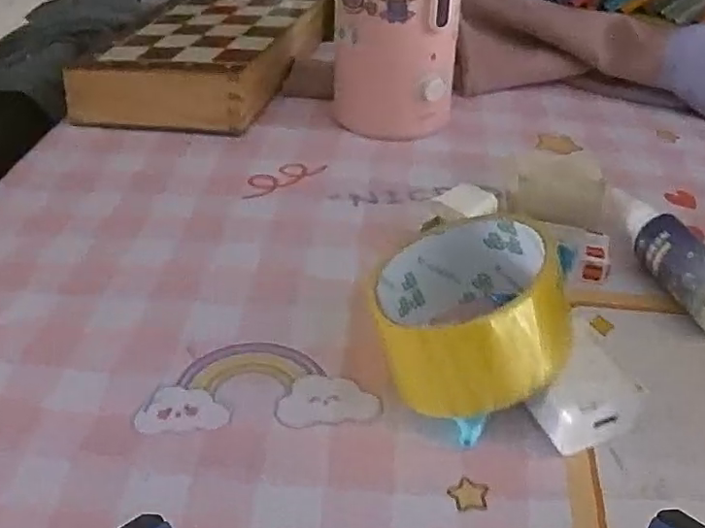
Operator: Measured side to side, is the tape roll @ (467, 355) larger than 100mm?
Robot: Nope.
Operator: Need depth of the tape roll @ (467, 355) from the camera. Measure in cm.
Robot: Its depth is about 27.7cm.
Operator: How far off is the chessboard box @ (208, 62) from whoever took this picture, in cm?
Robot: Estimated at 47.8cm.
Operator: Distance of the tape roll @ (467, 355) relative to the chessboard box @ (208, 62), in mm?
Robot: Around 334mm.
